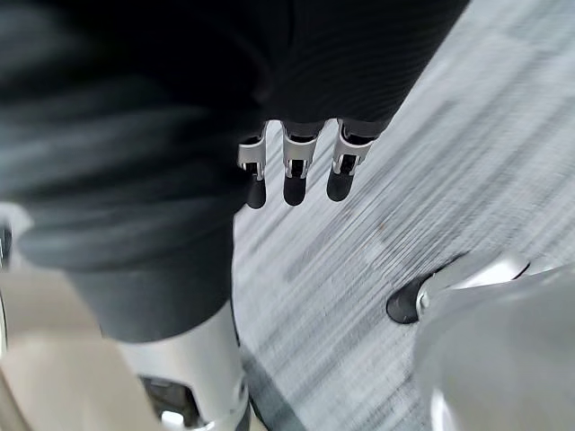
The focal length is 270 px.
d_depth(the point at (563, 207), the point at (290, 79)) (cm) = 38
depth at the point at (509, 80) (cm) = 51
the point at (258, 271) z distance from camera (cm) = 65
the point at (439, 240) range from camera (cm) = 50
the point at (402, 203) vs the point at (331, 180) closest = point at (331, 180)
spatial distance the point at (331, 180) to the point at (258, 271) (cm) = 51
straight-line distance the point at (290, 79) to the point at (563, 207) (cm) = 60
